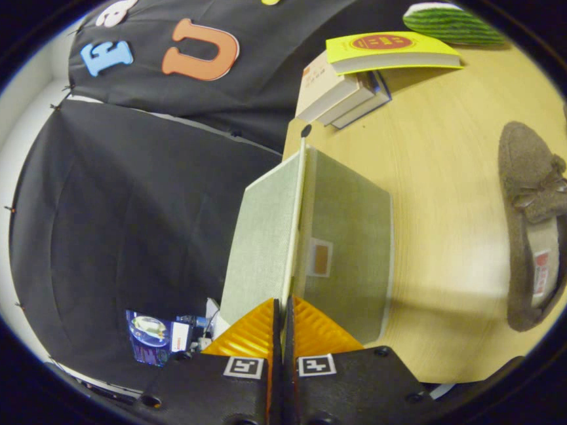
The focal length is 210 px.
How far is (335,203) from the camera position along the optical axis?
0.214m

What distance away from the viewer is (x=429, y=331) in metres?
0.176

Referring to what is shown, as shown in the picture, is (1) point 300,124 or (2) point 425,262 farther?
(1) point 300,124

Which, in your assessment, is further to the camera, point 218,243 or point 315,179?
point 218,243

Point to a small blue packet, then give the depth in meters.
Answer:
(151, 336), 0.689 meters

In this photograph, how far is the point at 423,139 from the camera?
27.4cm

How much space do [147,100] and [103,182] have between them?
511mm

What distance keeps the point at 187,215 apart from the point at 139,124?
60.4 centimetres

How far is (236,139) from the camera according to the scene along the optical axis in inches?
40.78

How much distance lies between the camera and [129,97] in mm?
710

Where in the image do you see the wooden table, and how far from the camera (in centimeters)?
(444, 188), 22.9 centimeters

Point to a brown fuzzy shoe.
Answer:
(535, 228)

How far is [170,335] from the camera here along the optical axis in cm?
72.3

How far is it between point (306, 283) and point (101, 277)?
1.182 m

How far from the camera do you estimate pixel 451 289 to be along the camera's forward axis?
0.588ft

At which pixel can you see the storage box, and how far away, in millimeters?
[345, 247], 208 millimeters

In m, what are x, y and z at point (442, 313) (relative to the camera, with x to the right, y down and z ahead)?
(0.190, 0.136, 0.175)

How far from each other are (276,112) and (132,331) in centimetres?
132.1

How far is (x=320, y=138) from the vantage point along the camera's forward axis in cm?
57.2

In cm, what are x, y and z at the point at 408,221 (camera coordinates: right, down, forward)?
(17.9, 1.3, 27.2)

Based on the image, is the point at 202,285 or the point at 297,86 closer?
the point at 297,86
